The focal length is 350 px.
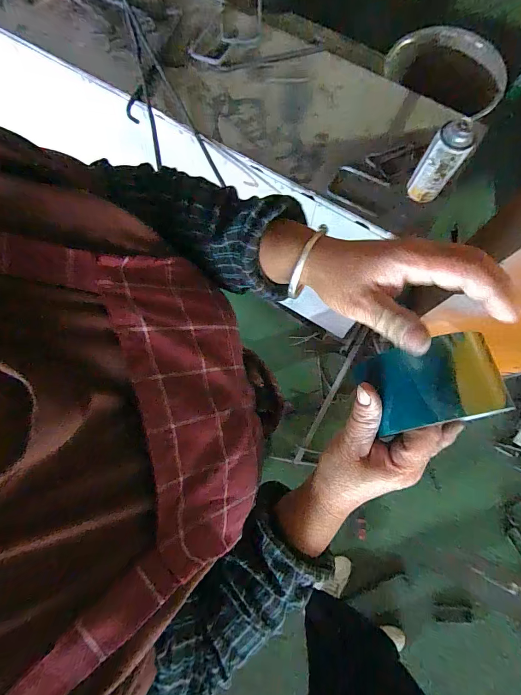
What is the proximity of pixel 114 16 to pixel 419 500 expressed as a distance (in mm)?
1642

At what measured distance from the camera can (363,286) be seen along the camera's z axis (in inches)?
9.74

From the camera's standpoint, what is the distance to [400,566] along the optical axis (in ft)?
3.79

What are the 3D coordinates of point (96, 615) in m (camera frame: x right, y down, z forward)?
(-0.090, 0.147, 0.190)

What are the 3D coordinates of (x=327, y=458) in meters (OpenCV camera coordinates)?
(0.056, 0.094, 0.291)

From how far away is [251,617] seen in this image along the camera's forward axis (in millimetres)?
287

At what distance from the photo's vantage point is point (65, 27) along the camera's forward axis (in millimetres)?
771

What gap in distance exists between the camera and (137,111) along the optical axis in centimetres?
73.8

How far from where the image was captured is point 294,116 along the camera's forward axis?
71.8 cm

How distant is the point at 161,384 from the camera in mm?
253

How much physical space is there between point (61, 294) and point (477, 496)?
1477 mm

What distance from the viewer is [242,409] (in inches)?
12.11

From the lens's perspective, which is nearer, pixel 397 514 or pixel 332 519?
pixel 332 519

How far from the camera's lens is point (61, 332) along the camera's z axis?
0.22 meters

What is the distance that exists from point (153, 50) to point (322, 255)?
797 millimetres

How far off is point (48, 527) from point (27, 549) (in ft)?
0.04

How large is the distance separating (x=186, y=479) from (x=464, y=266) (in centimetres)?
23.8

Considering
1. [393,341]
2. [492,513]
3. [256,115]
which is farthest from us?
[492,513]

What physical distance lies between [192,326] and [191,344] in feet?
0.05

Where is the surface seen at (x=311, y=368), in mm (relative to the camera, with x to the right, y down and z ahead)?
(204, 83, 1375)

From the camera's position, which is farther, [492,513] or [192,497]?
[492,513]

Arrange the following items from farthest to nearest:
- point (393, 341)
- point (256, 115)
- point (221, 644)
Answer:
1. point (256, 115)
2. point (221, 644)
3. point (393, 341)
